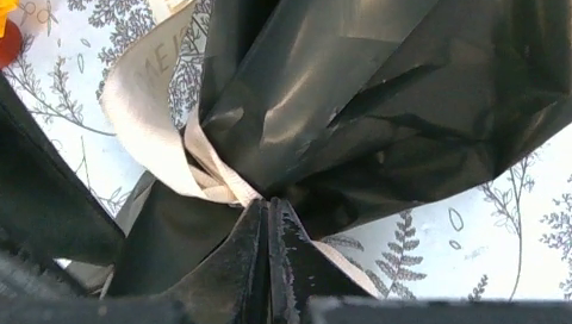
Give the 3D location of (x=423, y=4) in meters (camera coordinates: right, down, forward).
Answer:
(0.031, -0.036, 0.116)

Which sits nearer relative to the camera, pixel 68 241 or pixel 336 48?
pixel 336 48

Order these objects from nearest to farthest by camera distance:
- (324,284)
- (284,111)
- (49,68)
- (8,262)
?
(324,284) → (8,262) → (284,111) → (49,68)

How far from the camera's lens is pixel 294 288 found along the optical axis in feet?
0.27

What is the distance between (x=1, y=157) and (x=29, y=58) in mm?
111

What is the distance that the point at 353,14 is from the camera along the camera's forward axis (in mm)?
120

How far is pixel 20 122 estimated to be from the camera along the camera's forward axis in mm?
146

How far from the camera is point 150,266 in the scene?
15.4 centimetres

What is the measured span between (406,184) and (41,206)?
111 mm

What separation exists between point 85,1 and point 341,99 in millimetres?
162

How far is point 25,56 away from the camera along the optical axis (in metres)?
0.24

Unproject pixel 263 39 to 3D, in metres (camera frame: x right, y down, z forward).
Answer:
(-0.006, -0.033, 0.137)

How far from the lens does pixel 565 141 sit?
18.6 cm

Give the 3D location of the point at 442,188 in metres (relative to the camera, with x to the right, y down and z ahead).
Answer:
(0.047, 0.008, 0.157)

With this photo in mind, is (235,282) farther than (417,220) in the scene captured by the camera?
No

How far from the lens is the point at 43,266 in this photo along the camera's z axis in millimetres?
120

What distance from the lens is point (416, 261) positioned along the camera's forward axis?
0.636 feet

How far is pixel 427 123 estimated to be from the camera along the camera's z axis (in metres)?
0.14

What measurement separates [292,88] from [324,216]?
0.04 meters

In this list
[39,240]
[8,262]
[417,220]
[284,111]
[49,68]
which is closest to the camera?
[8,262]

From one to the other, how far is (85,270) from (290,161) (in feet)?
0.27

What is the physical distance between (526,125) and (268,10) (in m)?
0.08

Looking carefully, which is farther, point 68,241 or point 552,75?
point 68,241
